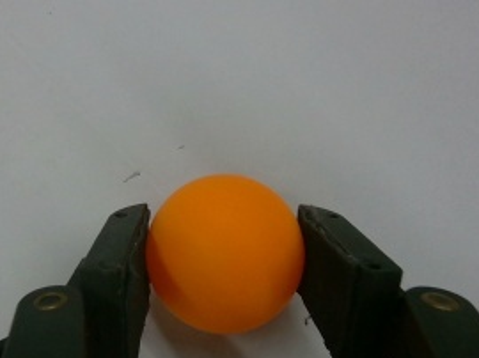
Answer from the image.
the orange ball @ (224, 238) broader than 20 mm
Yes.

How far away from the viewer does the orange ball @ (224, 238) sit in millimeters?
Around 76 mm.

